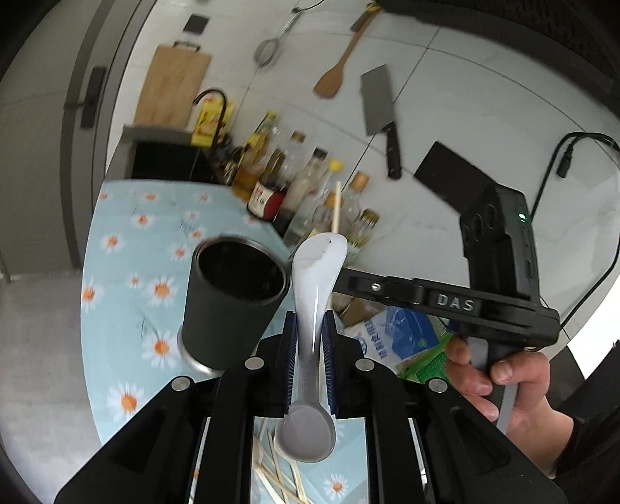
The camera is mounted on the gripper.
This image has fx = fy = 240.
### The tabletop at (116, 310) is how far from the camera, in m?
0.264

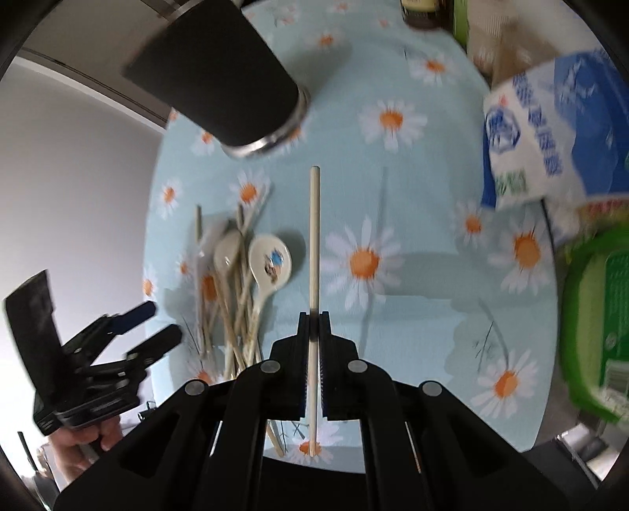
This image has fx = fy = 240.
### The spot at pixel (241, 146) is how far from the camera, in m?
0.228

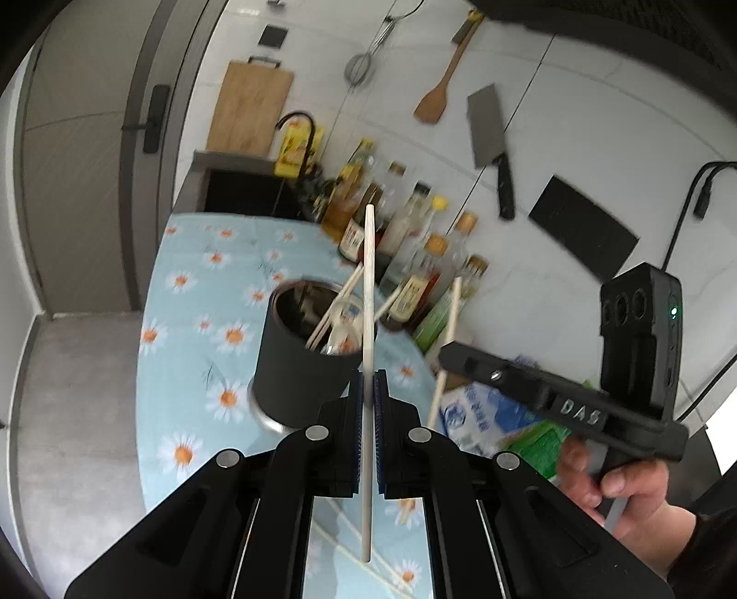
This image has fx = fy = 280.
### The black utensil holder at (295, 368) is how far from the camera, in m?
0.239

